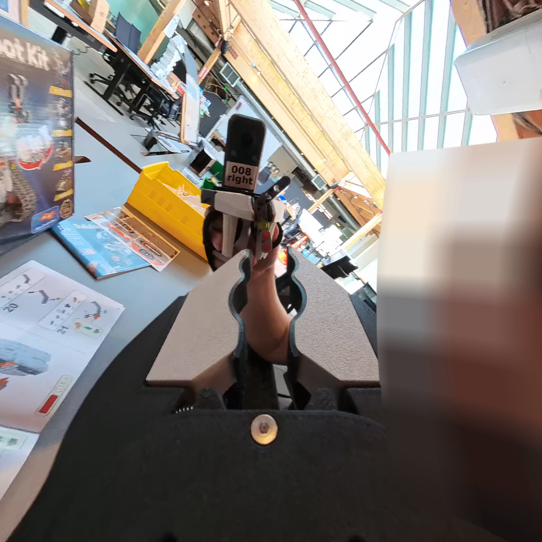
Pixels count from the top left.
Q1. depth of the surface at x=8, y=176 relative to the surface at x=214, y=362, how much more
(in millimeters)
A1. 170

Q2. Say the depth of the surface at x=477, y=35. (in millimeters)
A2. 1806

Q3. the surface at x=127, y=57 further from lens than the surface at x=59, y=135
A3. Yes

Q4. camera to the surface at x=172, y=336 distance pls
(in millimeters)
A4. 77

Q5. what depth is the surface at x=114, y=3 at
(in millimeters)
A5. 4984

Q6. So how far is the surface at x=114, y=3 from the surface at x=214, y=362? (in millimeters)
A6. 8403

